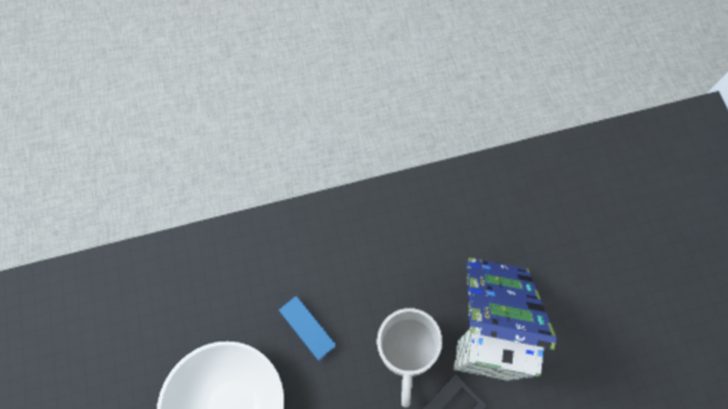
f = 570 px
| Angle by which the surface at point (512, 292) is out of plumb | 30° |
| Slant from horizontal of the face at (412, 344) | 0° |
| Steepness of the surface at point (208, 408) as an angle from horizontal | 3° |
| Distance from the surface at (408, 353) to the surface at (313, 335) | 12.4 centimeters |
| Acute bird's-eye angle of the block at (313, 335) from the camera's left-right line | 51° |
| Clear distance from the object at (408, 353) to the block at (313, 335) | 5.6 centimeters |
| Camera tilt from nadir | 19° |
